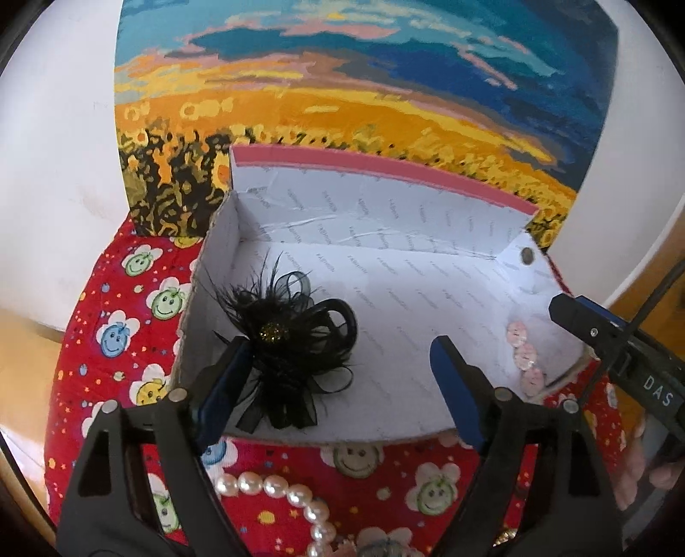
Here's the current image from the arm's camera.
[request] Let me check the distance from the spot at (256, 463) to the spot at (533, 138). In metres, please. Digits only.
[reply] 0.329
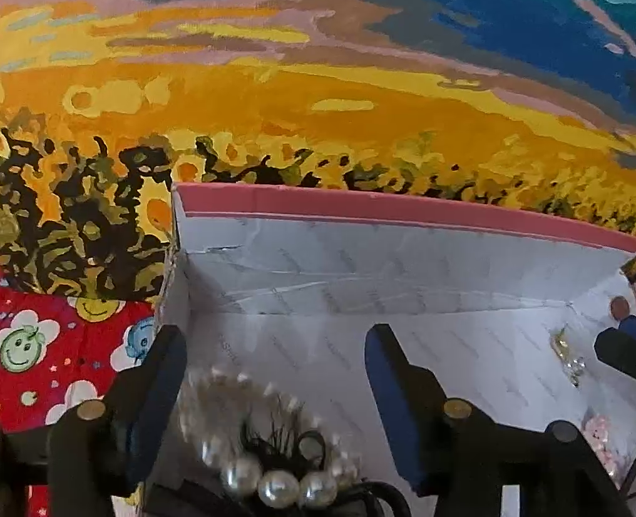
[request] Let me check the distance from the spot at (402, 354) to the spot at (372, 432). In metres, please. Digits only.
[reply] 0.086
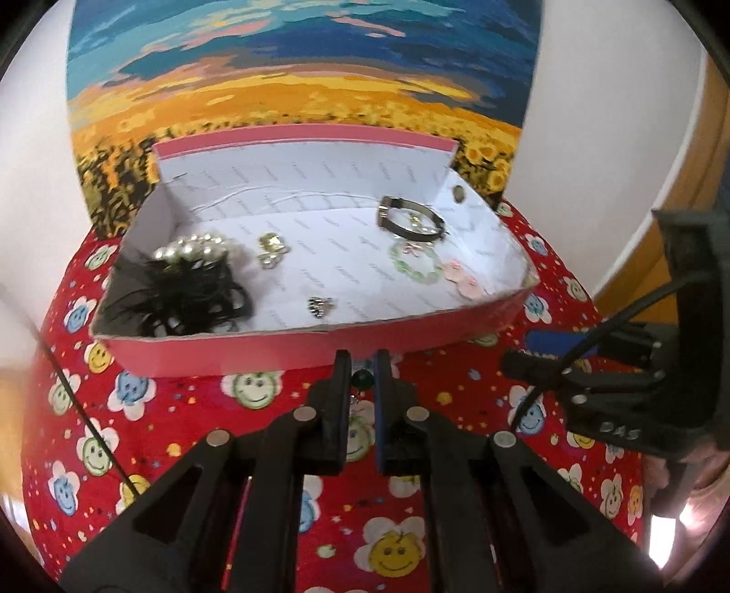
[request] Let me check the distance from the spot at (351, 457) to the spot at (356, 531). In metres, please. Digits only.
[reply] 0.042
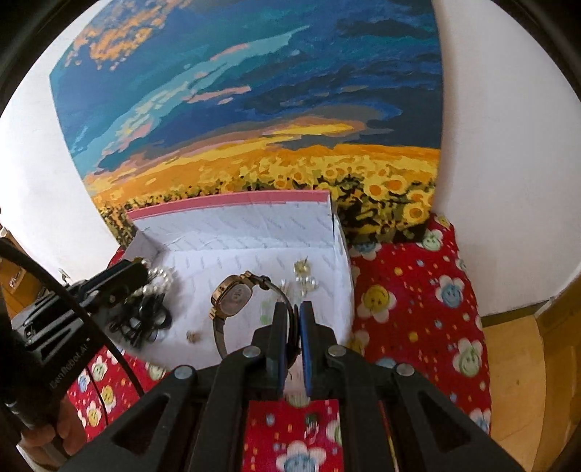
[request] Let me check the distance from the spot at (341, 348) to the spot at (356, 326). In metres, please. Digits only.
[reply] 0.118
